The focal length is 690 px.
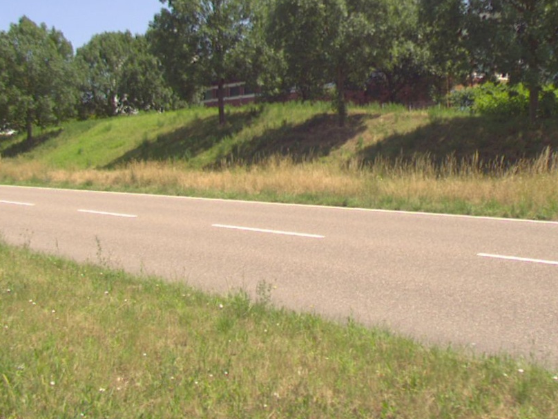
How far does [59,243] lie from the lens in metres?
12.2

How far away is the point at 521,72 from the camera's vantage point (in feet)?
71.9

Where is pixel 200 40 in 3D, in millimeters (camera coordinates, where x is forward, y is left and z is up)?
(35826, 4131, 8618)

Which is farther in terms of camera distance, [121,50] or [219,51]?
[121,50]

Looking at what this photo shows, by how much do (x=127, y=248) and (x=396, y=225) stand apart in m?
4.81

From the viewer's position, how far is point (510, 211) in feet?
43.7

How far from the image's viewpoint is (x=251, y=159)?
3305 cm

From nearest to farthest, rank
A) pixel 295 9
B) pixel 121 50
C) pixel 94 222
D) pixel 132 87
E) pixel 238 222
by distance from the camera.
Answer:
1. pixel 238 222
2. pixel 94 222
3. pixel 295 9
4. pixel 132 87
5. pixel 121 50

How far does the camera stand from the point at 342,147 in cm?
3018

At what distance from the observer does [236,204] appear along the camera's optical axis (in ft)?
61.7

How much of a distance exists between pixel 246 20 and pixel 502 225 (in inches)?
1050

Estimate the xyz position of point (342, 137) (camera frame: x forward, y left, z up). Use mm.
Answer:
(30878, -2902, 3158)

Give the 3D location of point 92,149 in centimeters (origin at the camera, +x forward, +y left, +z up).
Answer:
(4782, 1282, 401)

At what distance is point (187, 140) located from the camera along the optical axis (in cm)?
4069

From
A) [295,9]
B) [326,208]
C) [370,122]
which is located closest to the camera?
[326,208]

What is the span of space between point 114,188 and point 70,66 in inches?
1443

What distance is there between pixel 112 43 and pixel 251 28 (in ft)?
119

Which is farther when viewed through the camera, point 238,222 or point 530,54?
point 530,54

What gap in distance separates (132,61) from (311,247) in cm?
5424

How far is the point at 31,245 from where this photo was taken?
12327 mm

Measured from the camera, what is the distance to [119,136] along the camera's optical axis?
48.6 metres

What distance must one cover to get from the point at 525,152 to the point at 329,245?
1515cm

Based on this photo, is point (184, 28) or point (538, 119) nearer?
point (538, 119)
